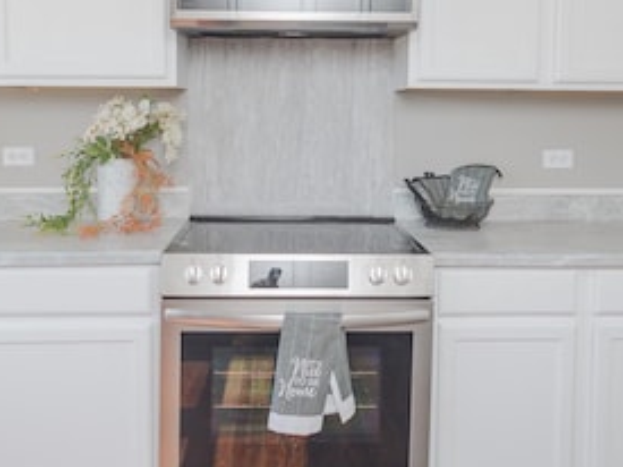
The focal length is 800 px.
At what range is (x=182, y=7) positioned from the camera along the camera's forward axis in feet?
8.28

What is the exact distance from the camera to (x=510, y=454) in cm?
254

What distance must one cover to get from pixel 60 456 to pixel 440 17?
6.09 ft

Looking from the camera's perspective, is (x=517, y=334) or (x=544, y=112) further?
(x=544, y=112)

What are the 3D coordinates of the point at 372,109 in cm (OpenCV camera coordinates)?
(23, -47, 302)

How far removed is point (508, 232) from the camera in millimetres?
2847

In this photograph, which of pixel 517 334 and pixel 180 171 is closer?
pixel 517 334

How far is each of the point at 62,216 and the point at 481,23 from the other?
5.24 feet

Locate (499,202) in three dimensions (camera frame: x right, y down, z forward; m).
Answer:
(0.72, -0.12, 3.13)

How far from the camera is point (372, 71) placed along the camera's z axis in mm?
2996

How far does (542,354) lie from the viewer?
8.25ft

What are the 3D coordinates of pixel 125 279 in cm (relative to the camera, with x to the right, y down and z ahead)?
(-56, 14, 238)

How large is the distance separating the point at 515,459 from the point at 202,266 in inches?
44.7

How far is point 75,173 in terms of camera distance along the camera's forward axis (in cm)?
276

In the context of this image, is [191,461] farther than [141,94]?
No

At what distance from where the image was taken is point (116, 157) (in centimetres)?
272

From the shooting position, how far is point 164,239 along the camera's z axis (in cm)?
258

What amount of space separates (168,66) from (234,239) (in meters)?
0.63

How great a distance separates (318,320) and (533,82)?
3.81 ft

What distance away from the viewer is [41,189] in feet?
9.75

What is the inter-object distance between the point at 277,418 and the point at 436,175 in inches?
46.7
